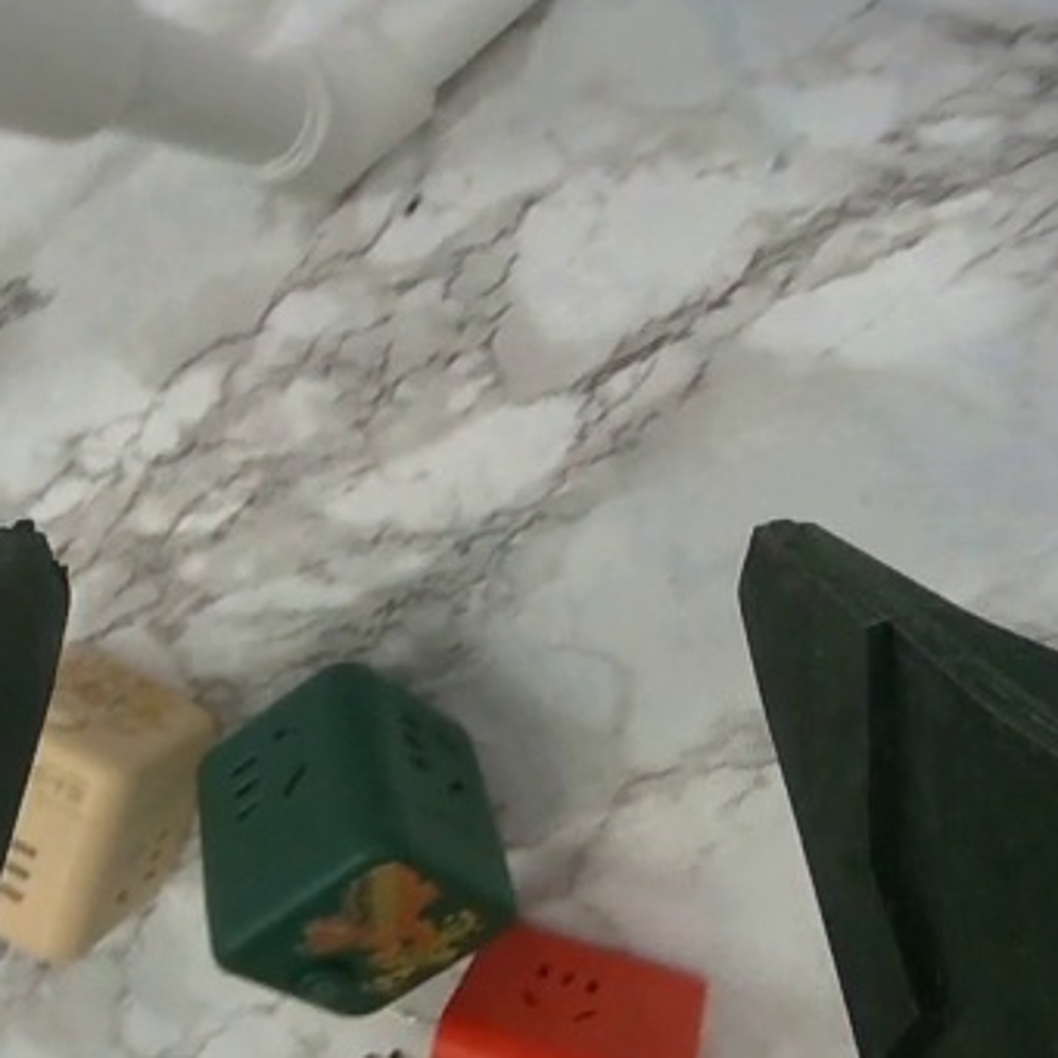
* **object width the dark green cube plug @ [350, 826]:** 3 inches.
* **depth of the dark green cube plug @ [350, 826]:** 10 inches.
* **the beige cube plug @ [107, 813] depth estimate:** 12 inches.
